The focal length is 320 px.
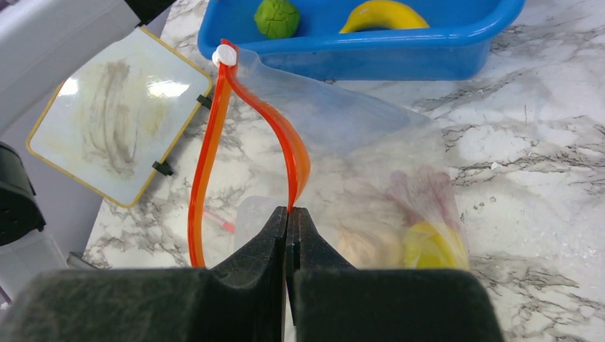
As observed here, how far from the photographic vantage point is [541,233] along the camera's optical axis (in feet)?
0.988

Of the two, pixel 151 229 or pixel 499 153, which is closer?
pixel 499 153

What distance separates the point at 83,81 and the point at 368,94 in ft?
1.587

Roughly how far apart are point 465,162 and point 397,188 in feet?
0.265

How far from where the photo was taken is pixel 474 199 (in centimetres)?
33.8

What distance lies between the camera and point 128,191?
23.21 inches

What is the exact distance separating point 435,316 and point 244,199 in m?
0.473

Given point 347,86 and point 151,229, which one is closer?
point 347,86

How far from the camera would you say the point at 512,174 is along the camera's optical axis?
326mm

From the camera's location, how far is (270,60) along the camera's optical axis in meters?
0.426

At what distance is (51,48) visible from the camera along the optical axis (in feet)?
0.799

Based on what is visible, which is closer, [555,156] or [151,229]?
[555,156]

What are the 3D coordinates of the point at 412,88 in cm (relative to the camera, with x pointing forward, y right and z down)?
(40.7, 14.2, -10.7)

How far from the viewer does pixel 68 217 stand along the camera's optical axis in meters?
0.686

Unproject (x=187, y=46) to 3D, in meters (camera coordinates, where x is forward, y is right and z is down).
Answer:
(0.690, -0.251, -0.271)

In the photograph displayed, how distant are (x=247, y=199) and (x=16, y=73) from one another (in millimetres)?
304

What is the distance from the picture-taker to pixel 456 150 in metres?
0.360

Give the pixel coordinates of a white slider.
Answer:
(225, 54)
